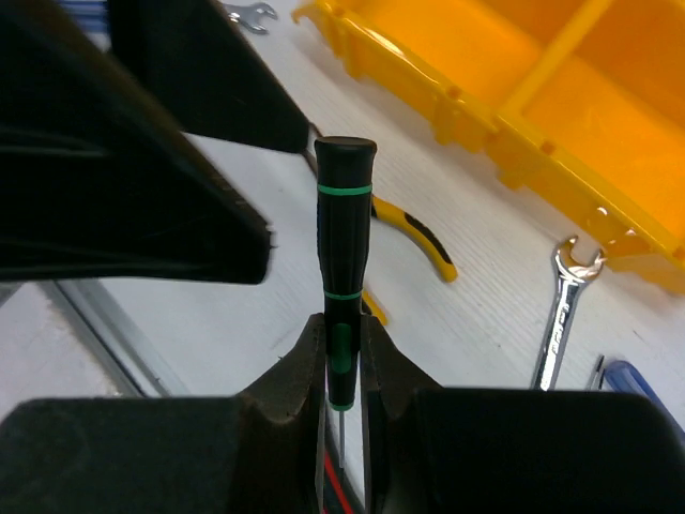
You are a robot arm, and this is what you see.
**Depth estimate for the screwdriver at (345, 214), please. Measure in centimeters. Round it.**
About 12 centimeters

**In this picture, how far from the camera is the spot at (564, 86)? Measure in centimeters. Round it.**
About 30 centimeters

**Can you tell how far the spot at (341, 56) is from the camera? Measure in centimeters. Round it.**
About 31 centimeters

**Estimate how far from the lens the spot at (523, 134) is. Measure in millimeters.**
About 228 millimeters

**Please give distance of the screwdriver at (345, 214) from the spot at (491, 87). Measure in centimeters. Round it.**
About 25 centimeters

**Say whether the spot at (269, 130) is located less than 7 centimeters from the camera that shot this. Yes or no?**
No

